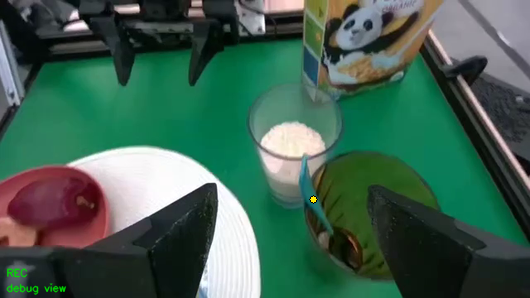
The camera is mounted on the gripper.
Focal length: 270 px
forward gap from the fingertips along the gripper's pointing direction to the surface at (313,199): 6.9 centimetres
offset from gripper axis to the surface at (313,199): 2.2 centimetres to the right and 4.3 centimetres down
